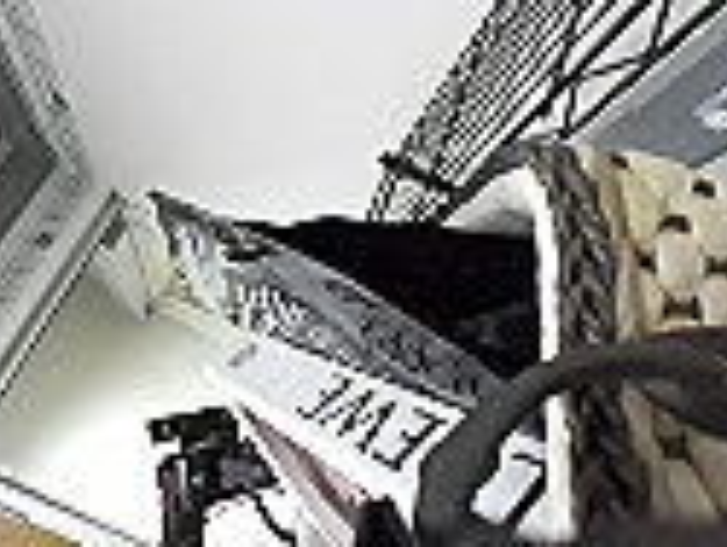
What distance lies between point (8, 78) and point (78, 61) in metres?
0.231

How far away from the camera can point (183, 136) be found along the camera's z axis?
116.2 cm

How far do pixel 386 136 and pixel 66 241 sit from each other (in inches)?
43.40

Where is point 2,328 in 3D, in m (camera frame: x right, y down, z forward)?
(-1.017, 0.156, 1.358)

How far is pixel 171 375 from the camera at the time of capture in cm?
266.1

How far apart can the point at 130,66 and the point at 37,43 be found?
0.240 meters

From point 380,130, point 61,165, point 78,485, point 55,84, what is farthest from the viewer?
point 78,485

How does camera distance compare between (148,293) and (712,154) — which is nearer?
(712,154)

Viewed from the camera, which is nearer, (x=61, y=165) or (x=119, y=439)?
(x=61, y=165)

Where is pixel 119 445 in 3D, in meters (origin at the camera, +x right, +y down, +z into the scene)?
(-1.252, 0.881, 2.508)

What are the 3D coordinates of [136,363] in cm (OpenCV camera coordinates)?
(-121.2, 48.2, 262.7)

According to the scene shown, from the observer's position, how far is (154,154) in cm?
129.1

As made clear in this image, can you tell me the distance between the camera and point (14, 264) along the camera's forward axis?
1.416 m

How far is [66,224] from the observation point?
4.877ft

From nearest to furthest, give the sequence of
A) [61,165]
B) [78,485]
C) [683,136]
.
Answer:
1. [683,136]
2. [61,165]
3. [78,485]

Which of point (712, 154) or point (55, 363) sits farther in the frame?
point (55, 363)

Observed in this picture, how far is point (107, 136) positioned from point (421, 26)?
0.975 metres

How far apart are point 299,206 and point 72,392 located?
2000mm

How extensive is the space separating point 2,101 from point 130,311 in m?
1.577

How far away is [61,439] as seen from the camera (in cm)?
244.5

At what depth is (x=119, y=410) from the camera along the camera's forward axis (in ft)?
8.363

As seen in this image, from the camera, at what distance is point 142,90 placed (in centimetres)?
105.7

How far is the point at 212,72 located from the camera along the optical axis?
3.051ft
